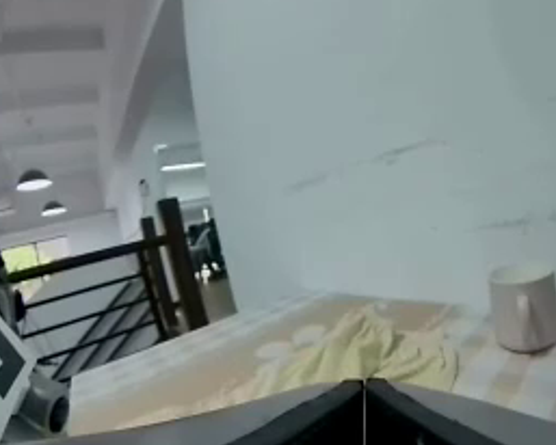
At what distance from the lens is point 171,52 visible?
6.653 ft

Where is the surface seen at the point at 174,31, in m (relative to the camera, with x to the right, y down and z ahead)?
(-0.641, -1.091, 1.774)

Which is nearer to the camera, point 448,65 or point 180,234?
point 448,65

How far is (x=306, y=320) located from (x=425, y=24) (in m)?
0.587

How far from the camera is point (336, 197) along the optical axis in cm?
71.6

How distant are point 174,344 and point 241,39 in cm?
87.9

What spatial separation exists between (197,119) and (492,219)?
1.266 m

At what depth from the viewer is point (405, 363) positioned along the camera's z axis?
371 millimetres

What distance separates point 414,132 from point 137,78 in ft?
7.690

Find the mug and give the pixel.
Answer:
(526,307)

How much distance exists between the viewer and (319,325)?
60.1 centimetres

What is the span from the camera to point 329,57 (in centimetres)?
65.3

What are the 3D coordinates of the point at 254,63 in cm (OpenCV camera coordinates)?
(-8.4, -46.4, 92.3)

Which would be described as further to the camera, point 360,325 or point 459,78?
point 360,325

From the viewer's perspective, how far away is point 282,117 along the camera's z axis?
847 mm

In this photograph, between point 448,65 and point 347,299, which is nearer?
point 448,65

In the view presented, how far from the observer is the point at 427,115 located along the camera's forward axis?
1.578ft

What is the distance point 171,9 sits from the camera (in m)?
1.568
